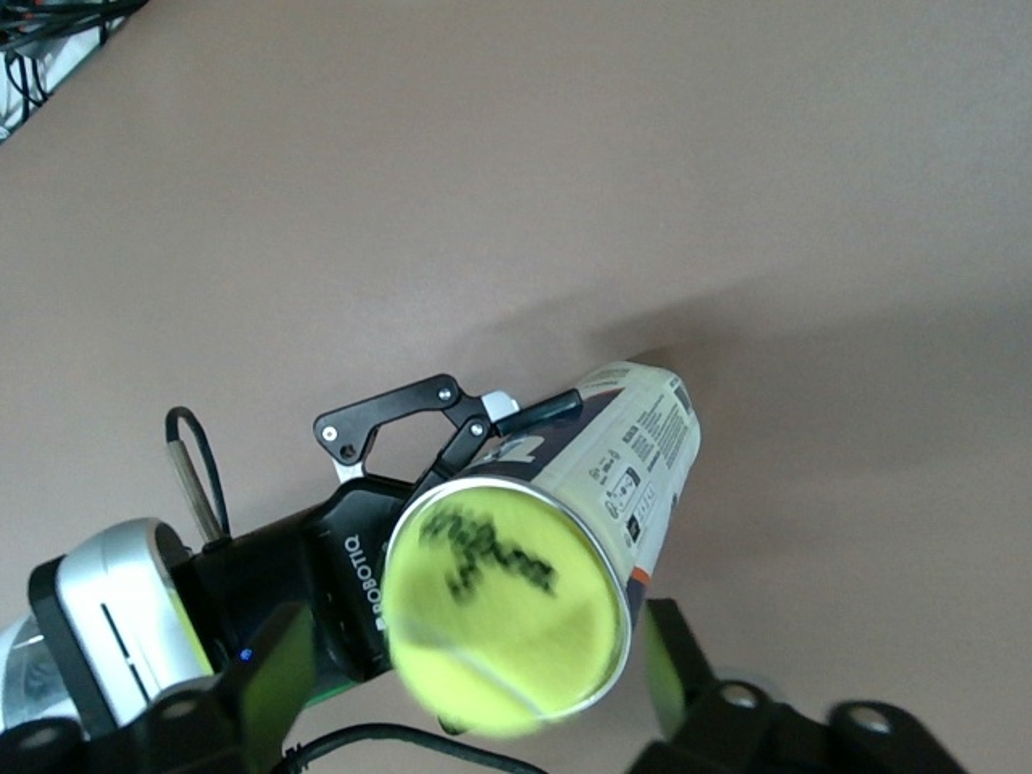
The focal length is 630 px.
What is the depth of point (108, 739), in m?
0.106
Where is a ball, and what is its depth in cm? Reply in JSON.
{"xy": [503, 621], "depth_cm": 14.4}
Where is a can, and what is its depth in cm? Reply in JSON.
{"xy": [607, 463], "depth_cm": 17.2}
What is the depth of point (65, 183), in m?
0.534
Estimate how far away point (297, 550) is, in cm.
20.9
